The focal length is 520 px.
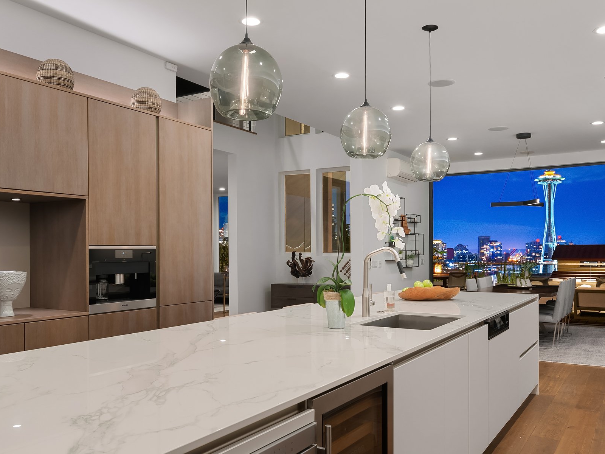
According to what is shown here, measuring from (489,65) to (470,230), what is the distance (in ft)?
18.2

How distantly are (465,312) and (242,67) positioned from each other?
74.6 inches

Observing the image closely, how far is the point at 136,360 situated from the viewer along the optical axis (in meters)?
1.63

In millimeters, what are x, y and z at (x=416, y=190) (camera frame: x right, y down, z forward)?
(1918, -622, 8800)

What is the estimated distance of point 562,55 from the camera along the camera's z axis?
4059 millimetres

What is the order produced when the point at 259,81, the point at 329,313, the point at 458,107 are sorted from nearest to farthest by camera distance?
the point at 259,81
the point at 329,313
the point at 458,107

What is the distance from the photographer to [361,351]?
1.77 metres

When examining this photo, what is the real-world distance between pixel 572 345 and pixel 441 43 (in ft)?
14.5

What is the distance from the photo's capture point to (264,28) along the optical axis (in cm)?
355

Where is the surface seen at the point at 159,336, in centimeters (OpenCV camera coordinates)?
(-57, 43, 207)

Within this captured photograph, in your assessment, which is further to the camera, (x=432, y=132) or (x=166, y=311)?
(x=432, y=132)

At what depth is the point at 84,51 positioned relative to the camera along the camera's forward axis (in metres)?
3.69

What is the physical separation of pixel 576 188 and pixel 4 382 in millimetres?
9057

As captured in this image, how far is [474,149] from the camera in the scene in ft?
25.7

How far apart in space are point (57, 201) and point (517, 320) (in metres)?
3.13

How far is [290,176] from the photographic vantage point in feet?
28.0

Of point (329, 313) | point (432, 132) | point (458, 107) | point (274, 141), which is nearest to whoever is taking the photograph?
point (329, 313)

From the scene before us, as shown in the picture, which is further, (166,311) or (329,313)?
(166,311)

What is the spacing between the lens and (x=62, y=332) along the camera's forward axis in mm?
3068

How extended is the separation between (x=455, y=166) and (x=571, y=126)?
2.82 metres

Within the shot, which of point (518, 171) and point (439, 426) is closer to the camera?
point (439, 426)

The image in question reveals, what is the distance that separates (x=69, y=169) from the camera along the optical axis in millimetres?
3129

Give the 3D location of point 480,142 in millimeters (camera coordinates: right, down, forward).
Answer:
(2498, -1181, 7327)
